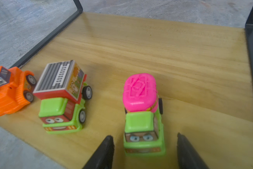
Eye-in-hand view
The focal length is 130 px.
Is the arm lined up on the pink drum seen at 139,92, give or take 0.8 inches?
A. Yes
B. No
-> B
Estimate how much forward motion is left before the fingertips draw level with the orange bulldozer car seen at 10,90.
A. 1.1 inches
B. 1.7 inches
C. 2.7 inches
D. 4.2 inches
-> B
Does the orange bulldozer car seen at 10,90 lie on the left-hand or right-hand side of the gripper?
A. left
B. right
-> A
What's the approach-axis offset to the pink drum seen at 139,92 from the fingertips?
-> 0.5 inches
